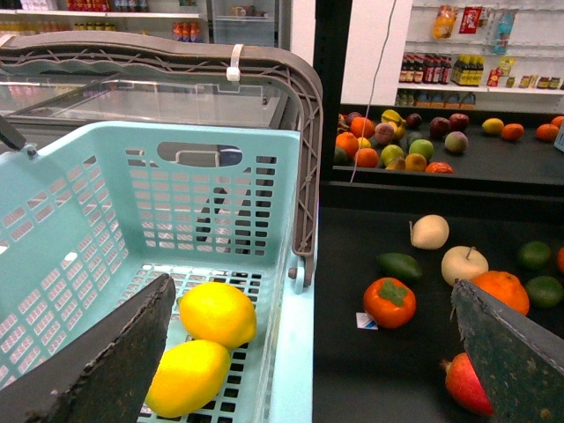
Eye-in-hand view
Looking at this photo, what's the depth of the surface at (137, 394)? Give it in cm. 8.3 cm from the camera.
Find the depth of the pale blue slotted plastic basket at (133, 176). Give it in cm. Somewhere near 44.7 cm.
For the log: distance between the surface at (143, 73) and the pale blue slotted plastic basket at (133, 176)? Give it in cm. It's about 26.7 cm.
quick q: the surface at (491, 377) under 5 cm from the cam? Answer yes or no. no
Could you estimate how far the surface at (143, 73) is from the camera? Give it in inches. Estimated at 8.1 in.
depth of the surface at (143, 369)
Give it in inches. It's roughly 3.3 in from the lens.
